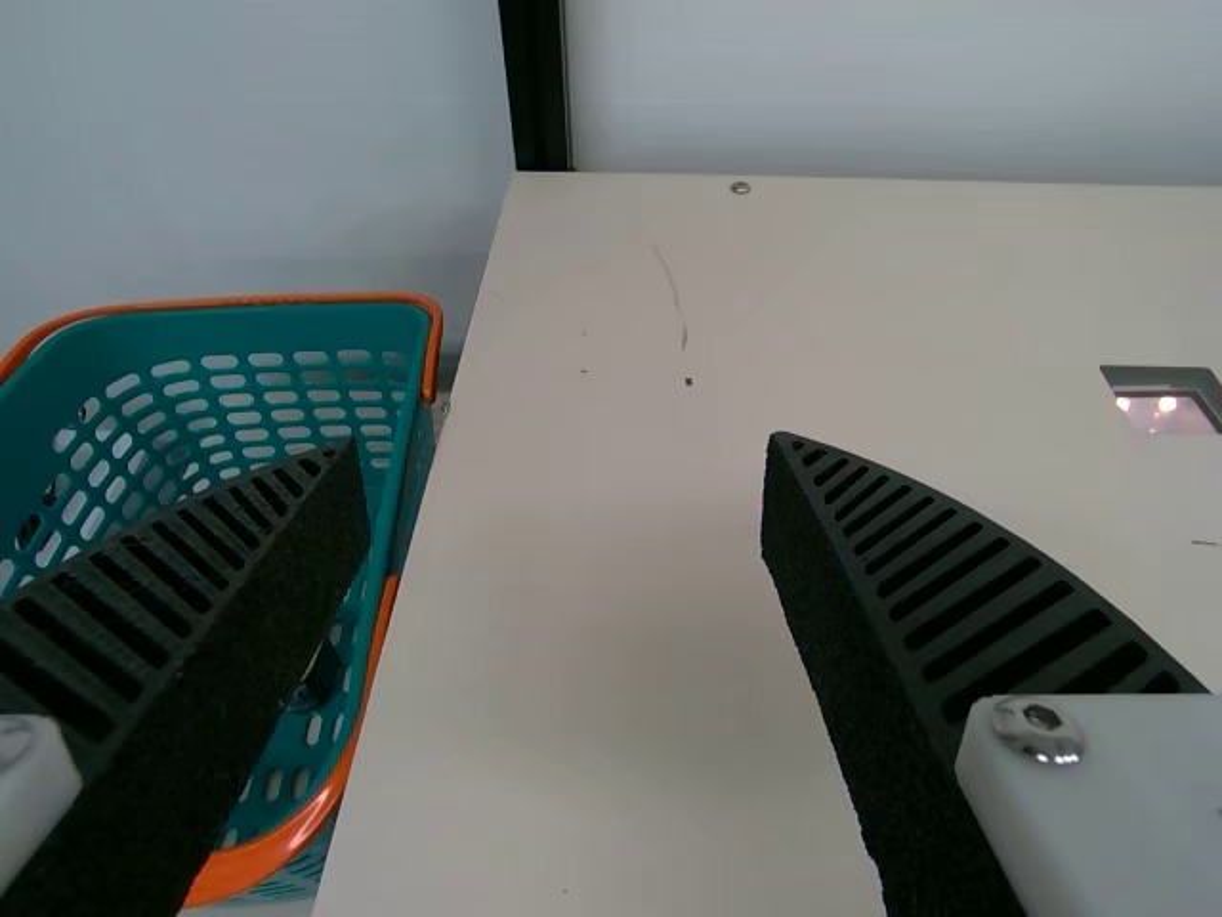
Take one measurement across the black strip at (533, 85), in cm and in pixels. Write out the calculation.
Real size ~ 4.2 cm
Edge pixels: (507, 87), (567, 84)
Size in pixels = sqrt((567 - 507)**2 + (87 - 84)**2) = 60 px
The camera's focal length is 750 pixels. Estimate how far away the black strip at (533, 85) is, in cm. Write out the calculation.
Depth = focal length * real size / size in pixels = 750 * 4.2 / 60 = 52.5 cm
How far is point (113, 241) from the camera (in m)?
0.677
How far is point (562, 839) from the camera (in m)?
0.261
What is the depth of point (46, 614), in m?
0.083
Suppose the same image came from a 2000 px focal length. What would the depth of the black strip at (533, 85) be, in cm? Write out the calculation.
Depth = focal length * real size / size in pixels = 2000 * 4.2 / 60 = 140.0 cm
